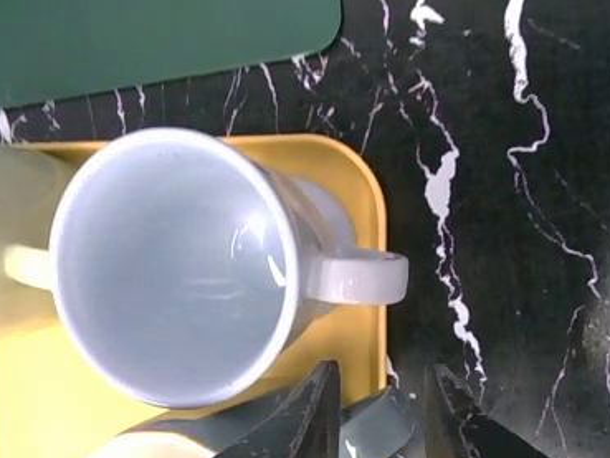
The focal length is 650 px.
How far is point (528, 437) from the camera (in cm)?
27.4
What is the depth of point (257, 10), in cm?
27.9
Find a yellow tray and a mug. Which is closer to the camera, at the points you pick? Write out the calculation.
Yellow tray: at (42, 407), depth ≈ 33.1 cm
Mug: at (189, 263), depth ≈ 24.9 cm
Comparison: 24.9 < 33.1
Closer to the camera: mug
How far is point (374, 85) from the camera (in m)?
0.273
